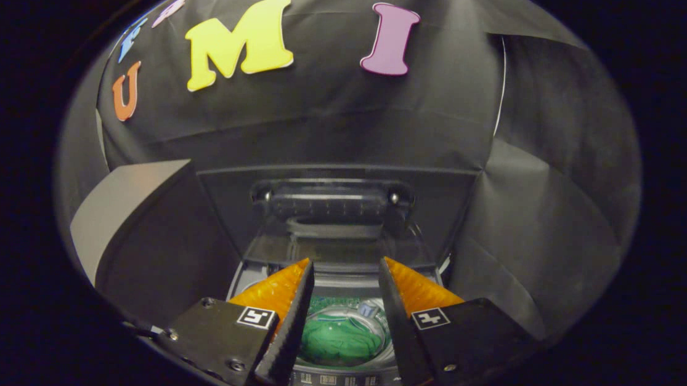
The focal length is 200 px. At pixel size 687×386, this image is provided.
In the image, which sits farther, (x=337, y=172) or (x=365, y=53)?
(x=365, y=53)

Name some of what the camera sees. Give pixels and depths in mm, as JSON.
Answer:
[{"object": "washing machine lid", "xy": [334, 206], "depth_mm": 216}]

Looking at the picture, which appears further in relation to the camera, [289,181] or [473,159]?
[473,159]

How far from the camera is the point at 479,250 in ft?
1.771

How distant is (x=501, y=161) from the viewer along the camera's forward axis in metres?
0.435

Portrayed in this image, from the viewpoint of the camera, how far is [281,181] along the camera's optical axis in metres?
0.213

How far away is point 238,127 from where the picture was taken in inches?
20.79

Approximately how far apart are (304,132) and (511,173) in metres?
0.639

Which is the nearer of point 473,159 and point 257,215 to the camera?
point 257,215

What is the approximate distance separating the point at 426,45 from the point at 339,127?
423mm

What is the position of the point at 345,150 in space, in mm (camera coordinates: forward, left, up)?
(644, -8, 161)

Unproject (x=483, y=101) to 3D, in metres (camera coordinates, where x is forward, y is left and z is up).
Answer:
(0.402, -0.403, 0.297)

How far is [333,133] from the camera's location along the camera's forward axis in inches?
23.47

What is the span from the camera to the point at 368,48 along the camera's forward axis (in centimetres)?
39.4

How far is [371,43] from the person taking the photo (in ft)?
1.249

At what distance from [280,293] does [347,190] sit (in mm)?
142

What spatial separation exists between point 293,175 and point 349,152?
0.469 m

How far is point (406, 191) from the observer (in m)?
0.217
